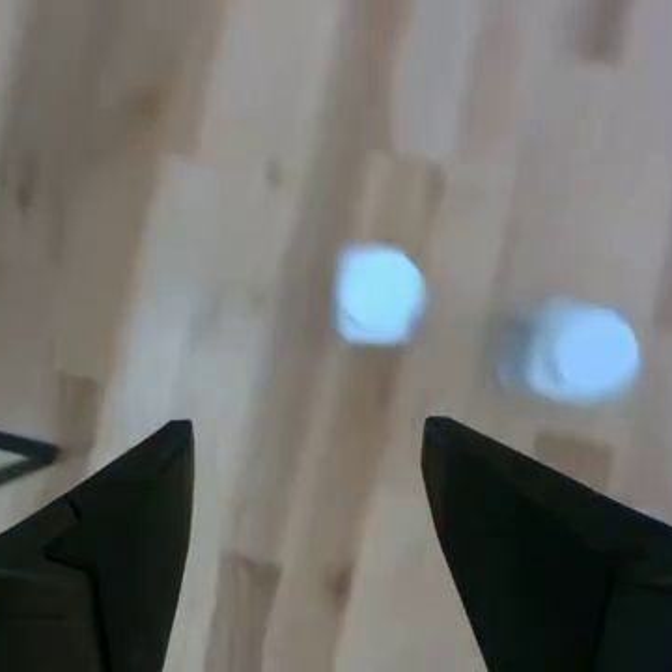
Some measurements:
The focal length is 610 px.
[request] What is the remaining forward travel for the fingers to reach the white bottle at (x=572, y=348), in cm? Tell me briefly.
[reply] 16.7 centimetres in the pointing direction.
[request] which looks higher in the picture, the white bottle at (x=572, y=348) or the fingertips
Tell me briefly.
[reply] In the picture, the white bottle at (x=572, y=348) appears higher than the fingertips.
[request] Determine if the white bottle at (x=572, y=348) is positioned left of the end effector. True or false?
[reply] false
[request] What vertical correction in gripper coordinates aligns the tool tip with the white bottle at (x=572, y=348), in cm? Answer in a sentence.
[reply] Shift 4.3 centimetres down.
